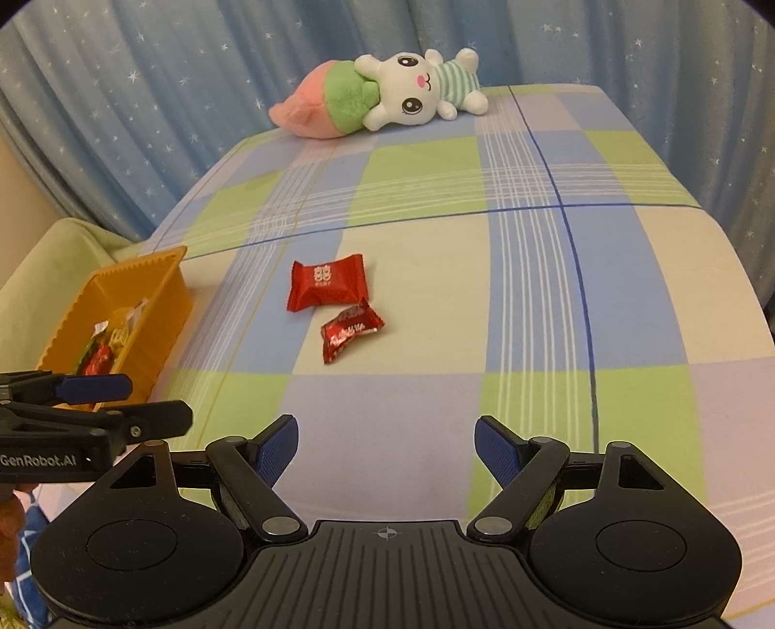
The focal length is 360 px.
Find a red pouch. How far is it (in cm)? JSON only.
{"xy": [332, 282], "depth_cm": 29.5}
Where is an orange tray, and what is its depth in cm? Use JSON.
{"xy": [90, 311], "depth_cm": 41.1}
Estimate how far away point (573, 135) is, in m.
0.367
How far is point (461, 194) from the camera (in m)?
0.349
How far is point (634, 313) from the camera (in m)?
0.217
